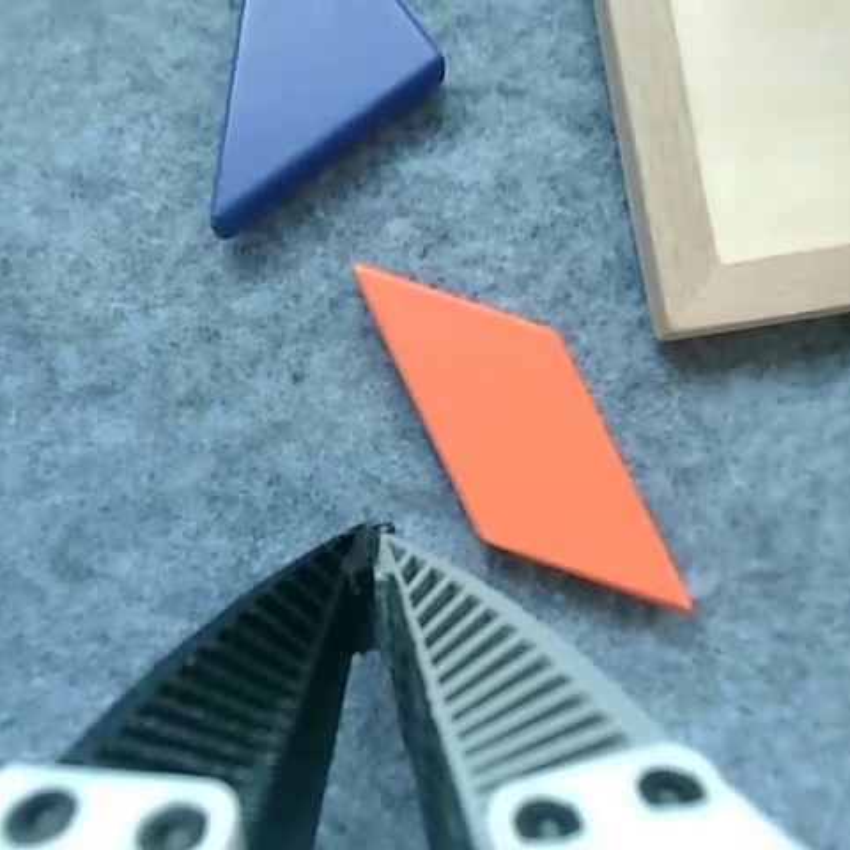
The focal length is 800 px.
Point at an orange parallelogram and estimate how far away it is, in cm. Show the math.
Location: (521, 434)
Opposite edges: (448, 473), (592, 401)
Apparent size = sqrt((592 - 448)**2 + (473 - 401)**2) = 161 px
Actual size ~ 2.5 cm
Distance = focal length * actual size / apparent size = 800 * 2.5 / 161 = 12.4 cm
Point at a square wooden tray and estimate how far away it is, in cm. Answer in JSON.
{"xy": [663, 213], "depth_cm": 12.4}
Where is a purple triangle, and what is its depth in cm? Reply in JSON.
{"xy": [309, 80], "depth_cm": 12.7}
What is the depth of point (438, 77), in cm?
12.9
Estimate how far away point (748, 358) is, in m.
0.131
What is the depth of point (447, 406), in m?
0.123
